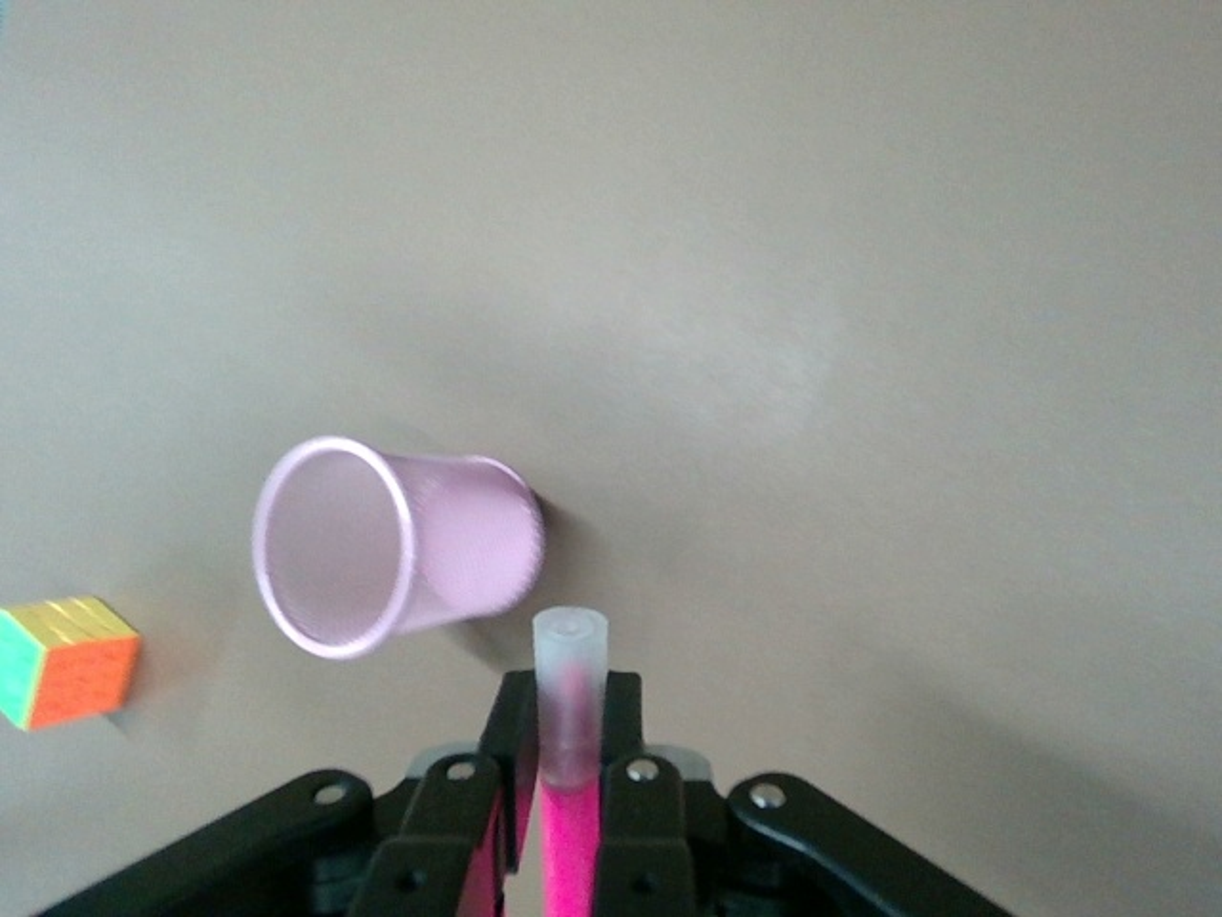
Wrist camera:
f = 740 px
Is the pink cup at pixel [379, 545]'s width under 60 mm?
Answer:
No.
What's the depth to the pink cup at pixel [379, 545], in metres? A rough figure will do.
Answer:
0.38 m.
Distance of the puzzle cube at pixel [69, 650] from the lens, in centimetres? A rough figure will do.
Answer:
48 cm.
